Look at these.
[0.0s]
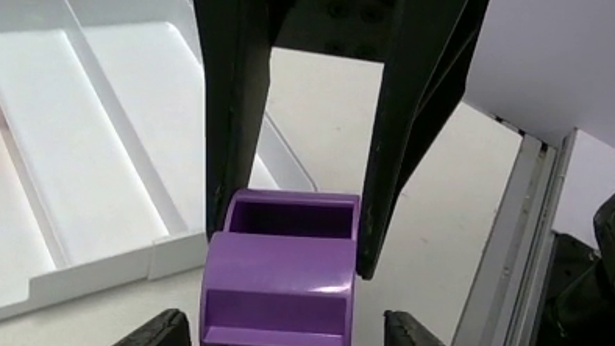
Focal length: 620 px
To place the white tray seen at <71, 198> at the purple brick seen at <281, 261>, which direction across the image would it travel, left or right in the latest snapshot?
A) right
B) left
A
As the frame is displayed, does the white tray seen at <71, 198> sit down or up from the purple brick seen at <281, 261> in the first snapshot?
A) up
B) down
A
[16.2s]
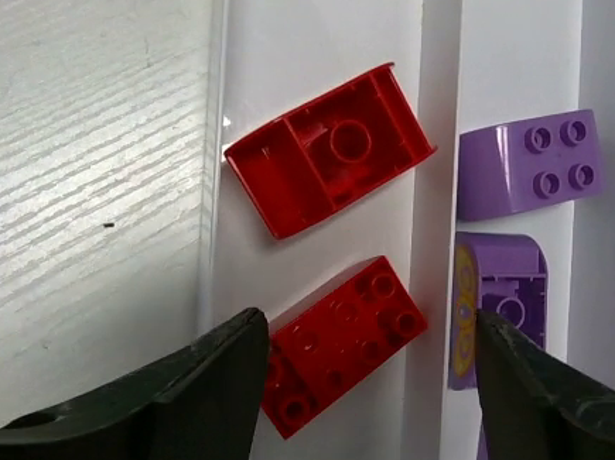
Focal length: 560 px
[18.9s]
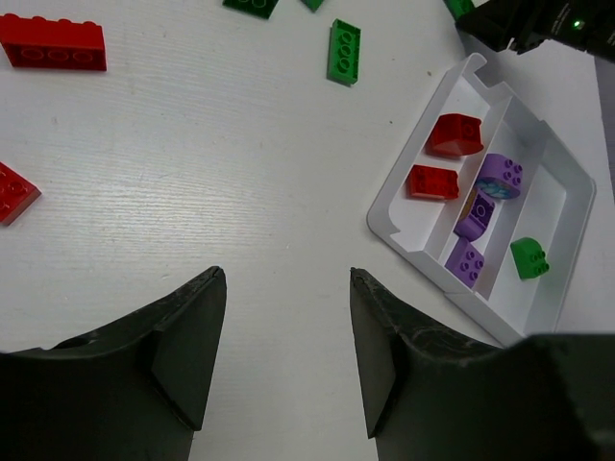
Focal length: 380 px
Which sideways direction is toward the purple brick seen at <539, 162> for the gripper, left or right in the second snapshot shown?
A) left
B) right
B
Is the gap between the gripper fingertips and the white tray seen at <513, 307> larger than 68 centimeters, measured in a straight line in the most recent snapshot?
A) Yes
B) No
B
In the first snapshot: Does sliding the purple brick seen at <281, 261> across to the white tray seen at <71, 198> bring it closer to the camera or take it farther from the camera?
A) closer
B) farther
B
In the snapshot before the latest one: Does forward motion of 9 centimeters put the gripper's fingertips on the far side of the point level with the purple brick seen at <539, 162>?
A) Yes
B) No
A
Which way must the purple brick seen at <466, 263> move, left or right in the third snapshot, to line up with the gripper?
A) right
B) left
B
